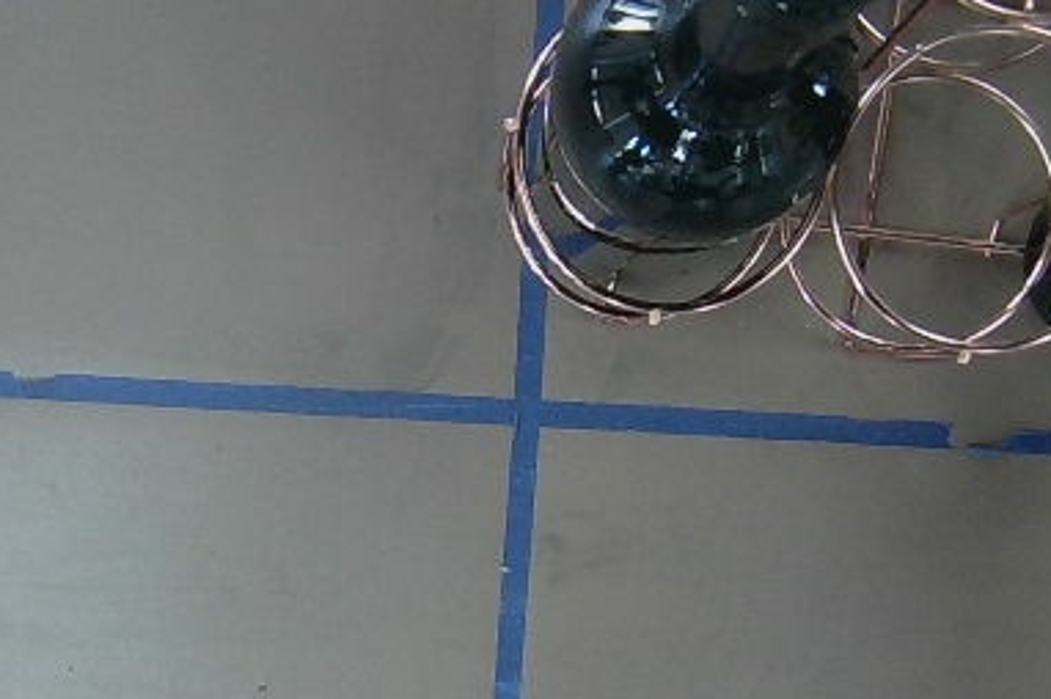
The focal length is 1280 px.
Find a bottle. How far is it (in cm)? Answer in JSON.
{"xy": [708, 59], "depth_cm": 25.4}
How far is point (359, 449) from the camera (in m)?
0.472
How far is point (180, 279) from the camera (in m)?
0.466
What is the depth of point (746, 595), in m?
0.475
